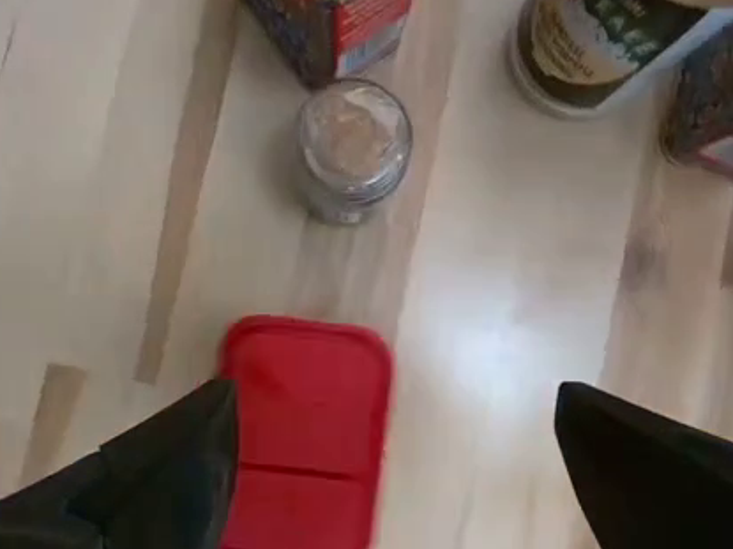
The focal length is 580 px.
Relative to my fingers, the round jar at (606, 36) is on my right.
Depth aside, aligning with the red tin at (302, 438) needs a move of 23 mm left and 31 mm down.
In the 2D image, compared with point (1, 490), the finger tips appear higher.
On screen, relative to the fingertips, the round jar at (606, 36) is higher.
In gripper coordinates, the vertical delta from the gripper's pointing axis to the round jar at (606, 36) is 73 mm up.
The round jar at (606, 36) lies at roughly 187 mm from the camera.
